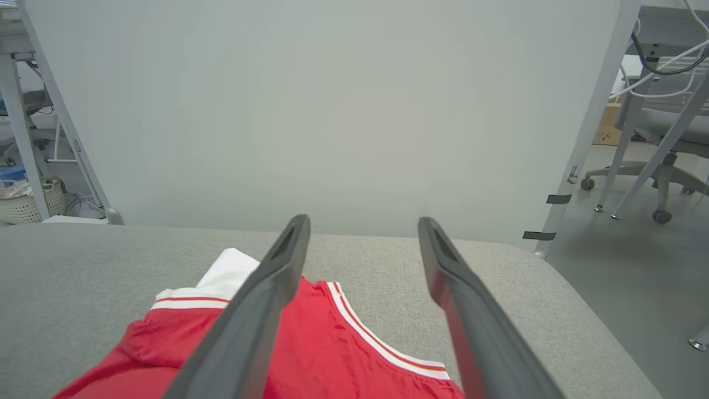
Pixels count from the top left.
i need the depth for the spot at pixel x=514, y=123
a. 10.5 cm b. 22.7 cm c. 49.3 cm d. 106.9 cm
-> c
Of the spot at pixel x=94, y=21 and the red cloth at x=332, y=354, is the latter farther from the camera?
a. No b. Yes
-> a
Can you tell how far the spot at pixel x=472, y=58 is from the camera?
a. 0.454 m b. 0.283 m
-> a
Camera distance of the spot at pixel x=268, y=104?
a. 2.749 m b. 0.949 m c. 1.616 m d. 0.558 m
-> d
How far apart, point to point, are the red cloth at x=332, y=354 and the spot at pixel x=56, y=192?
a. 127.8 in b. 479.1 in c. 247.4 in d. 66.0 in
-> d
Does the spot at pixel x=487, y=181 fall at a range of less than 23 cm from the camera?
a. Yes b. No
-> b
